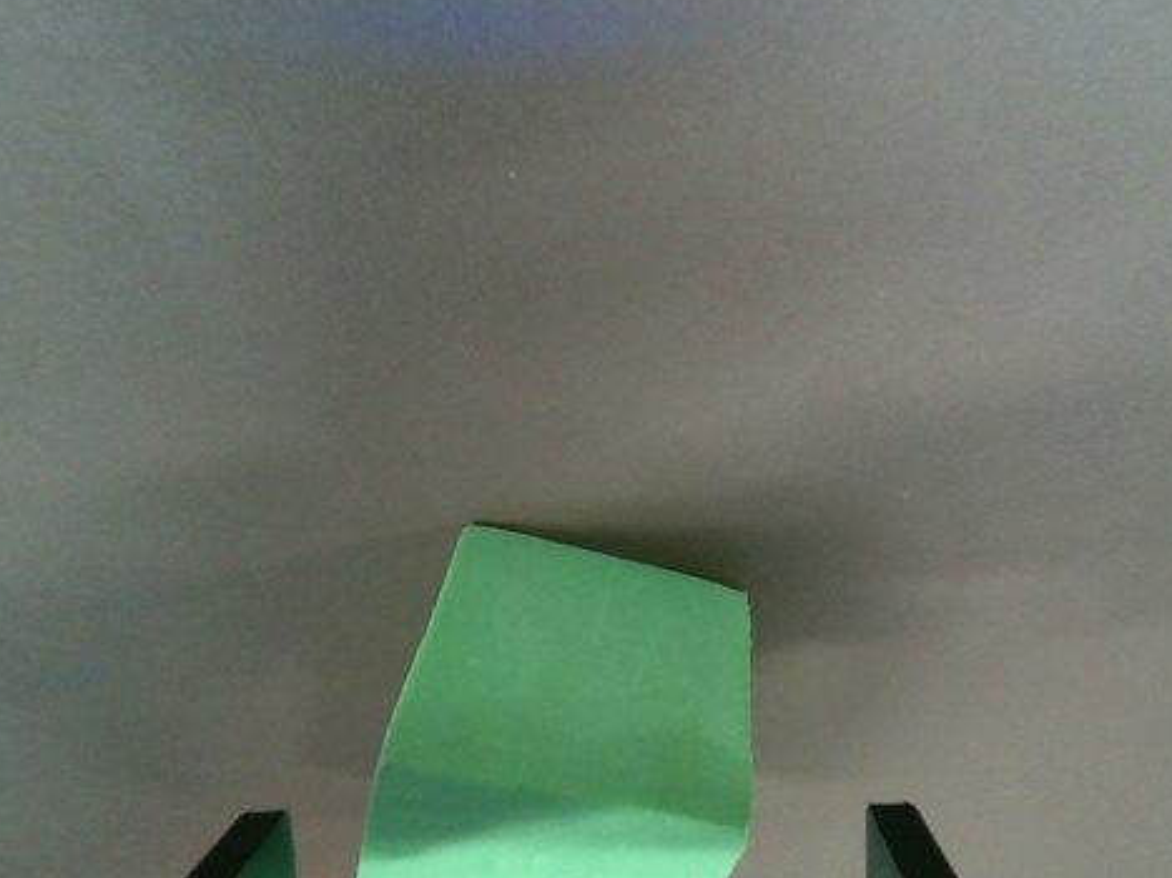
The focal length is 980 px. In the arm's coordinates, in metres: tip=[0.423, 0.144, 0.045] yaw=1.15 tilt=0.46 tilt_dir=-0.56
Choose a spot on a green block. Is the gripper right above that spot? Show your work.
Green block: pixel (560, 806)
Going straight down, the gripper lands at: (584, 818)
Offset right in the picture ≈ -0.001 m
Offset up in the picture ≈ 0.022 m
Picture right, in the arm's axes = (cos(yaw), sin(yaw)) = (cos(1.15), sin(1.15)) = (0.408, 0.913)
Picture up, in the arm's axes = (-sin(yaw), cos(yaw)) = (-0.913, 0.408)
Move = offset right × picture right + offset up × picture up = -0.001 × (0.408, 0.913) + 0.022 × (-0.913, 0.408) = (-0.020, 0.008) m
New position = tip + move = (0.423, 0.144) + (-0.020, 0.008) = (0.403, 0.152) m
Distance to move = √((-0.020)² + 0.008²) = 0.022 m
Lined up (within 0.02 m)? 0.022 ≥ 0.02, so no
